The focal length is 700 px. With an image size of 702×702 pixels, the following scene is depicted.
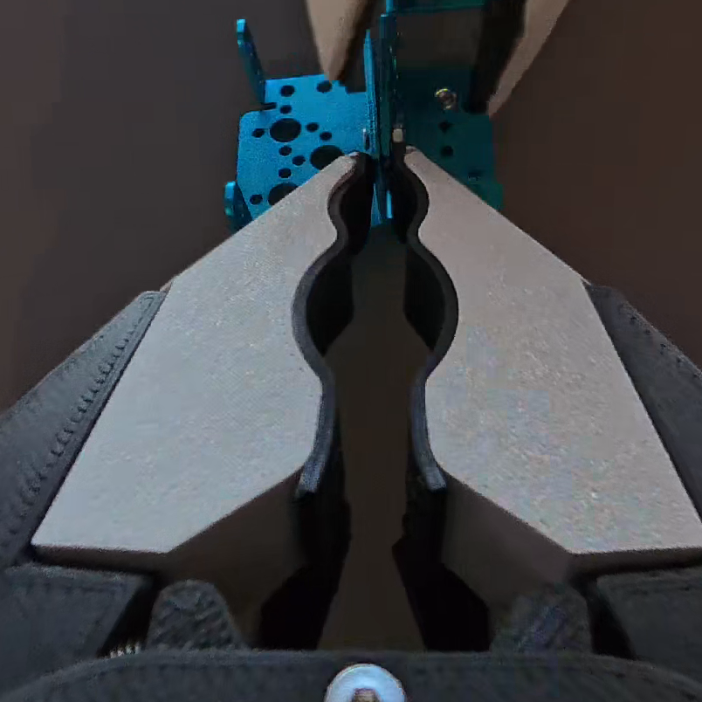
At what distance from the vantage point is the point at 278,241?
0.345 ft

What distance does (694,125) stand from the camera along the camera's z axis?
18.7cm

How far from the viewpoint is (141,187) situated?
0.584 ft

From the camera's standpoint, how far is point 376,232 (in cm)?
17.9

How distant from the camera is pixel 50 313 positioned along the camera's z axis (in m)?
0.171

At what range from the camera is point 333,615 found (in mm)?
163

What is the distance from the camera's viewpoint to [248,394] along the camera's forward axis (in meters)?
0.084

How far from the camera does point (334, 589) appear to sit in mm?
163
